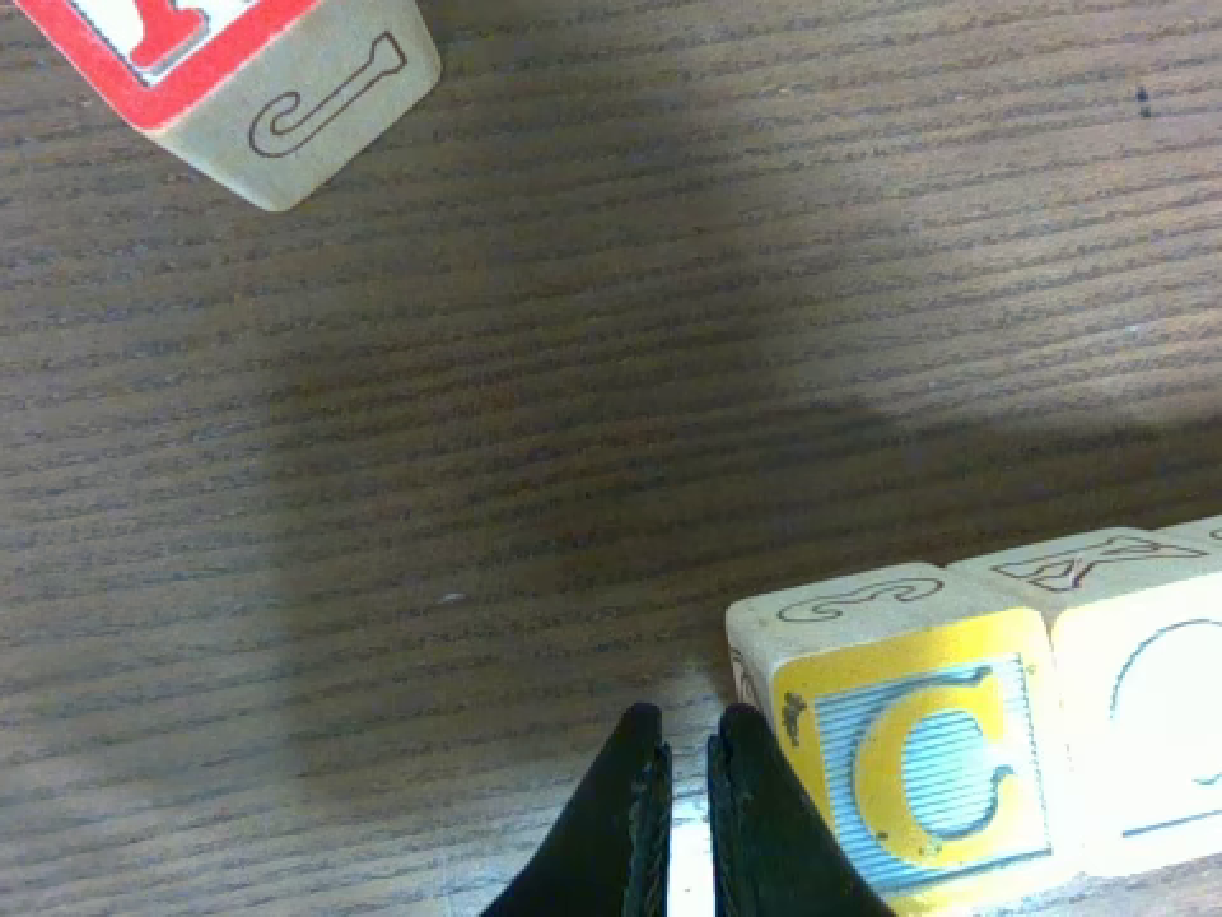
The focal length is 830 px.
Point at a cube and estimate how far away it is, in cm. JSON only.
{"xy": [889, 658], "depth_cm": 8.3}
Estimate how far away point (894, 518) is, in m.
0.11
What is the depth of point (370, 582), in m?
0.11
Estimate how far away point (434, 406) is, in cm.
10.7
